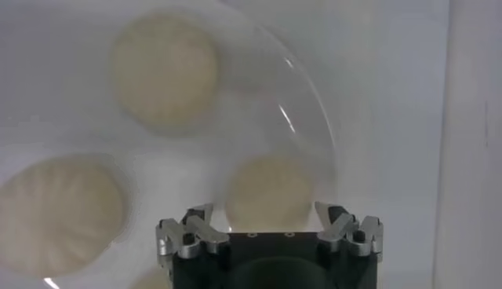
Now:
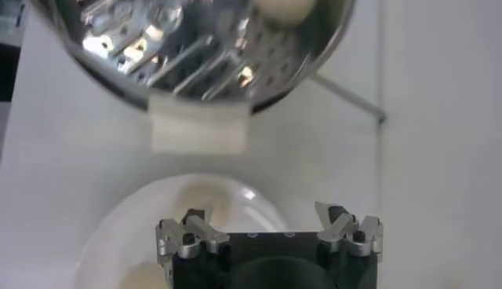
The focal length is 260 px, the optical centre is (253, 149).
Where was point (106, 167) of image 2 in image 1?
out of view
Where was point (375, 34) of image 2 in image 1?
out of view
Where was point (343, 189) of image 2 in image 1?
[401, 62]
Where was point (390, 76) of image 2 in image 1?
out of view
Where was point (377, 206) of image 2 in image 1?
[448, 93]
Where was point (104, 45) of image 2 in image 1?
out of view
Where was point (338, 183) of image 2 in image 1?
[395, 51]
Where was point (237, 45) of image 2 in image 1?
out of view
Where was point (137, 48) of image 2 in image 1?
out of view
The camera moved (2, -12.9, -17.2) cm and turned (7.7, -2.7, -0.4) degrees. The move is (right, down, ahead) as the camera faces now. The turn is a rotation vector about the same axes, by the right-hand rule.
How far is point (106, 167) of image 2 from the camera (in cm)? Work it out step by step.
In image 1: out of view, so can't triangulate
Depth ≈ 37.5 cm
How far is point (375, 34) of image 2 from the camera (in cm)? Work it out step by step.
In image 1: out of view, so can't triangulate
Depth ≈ 51.5 cm
